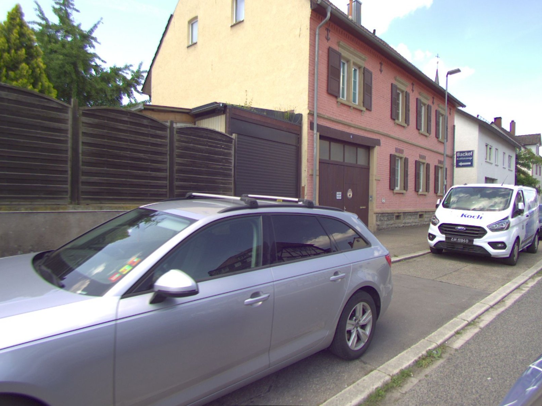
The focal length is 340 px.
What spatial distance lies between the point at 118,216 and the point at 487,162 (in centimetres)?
2998

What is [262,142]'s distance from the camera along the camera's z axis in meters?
9.65

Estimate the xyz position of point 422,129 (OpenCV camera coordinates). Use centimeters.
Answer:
(780, -366, 1732)

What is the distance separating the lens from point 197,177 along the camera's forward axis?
772 cm

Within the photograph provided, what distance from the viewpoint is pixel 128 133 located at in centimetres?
651

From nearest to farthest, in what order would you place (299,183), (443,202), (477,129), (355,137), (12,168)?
(12,168)
(443,202)
(299,183)
(355,137)
(477,129)

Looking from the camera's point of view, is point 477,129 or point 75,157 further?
point 477,129

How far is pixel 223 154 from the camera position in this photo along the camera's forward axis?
8.30m

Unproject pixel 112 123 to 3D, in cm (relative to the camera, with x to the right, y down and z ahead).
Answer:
(-296, -143, 625)

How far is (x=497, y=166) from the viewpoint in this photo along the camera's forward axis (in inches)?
1138

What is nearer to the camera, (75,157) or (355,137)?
(75,157)

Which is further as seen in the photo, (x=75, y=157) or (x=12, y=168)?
(x=75, y=157)

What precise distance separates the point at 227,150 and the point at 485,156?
986 inches

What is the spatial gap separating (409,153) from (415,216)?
3.11m

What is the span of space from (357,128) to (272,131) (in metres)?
4.53

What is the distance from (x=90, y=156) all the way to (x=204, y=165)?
2544mm

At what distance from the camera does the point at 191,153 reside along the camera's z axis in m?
7.59

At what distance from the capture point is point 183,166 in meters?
7.46

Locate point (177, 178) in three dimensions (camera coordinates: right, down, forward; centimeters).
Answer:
(-205, -52, 737)

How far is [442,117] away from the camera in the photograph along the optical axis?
2025 cm

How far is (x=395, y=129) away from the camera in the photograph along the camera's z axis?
15.3 metres

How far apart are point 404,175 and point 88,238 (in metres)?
15.6

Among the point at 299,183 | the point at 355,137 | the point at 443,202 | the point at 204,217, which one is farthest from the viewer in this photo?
the point at 355,137
